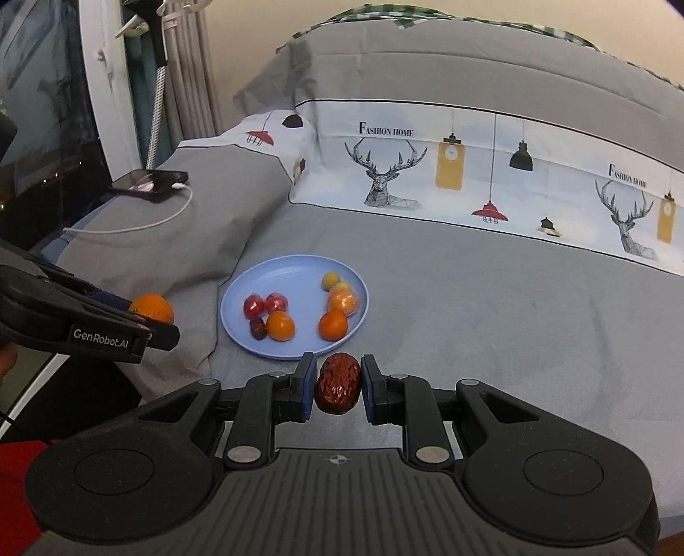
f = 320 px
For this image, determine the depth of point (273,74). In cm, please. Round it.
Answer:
74 centimeters
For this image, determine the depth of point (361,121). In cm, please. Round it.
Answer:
69 centimeters
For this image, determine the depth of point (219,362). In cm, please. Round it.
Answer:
37 centimeters
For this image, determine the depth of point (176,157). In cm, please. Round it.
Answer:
54 centimeters
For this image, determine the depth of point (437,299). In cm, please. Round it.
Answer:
45 centimeters
